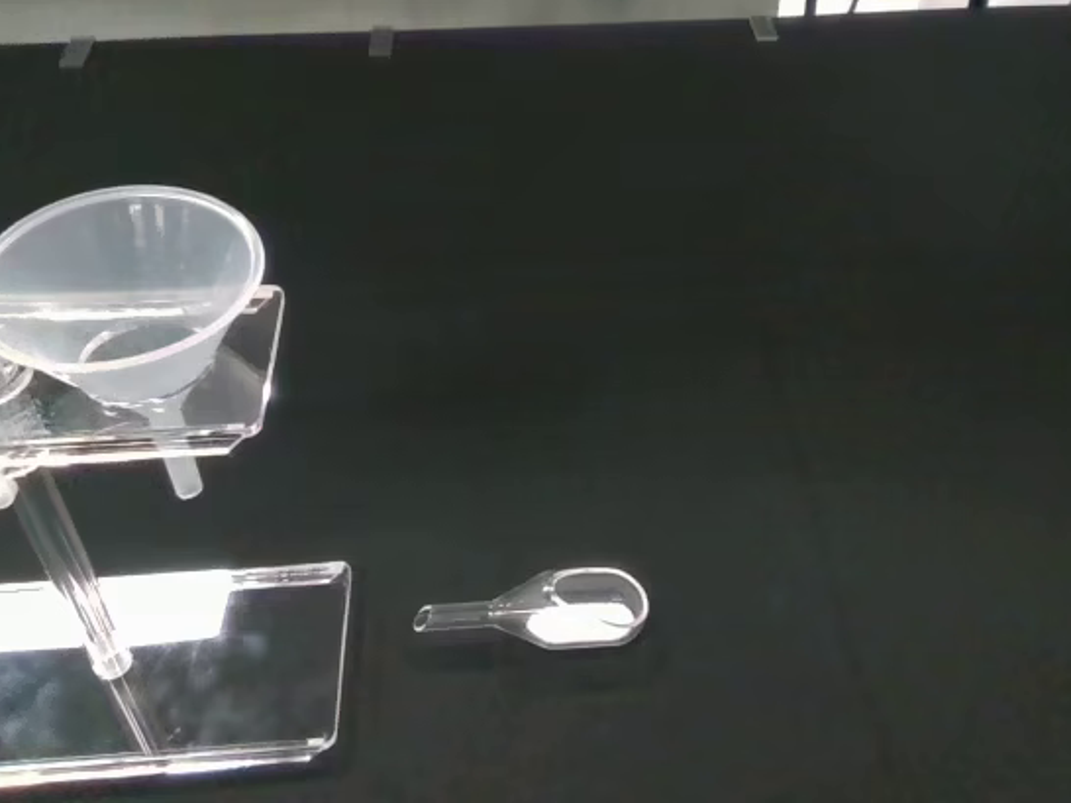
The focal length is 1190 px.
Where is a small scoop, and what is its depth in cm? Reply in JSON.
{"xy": [552, 607], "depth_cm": 55.2}
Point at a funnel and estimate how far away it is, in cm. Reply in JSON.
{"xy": [128, 295], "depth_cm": 42.4}
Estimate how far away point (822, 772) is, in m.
0.50
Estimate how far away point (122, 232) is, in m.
0.42
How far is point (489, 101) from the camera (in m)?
0.90
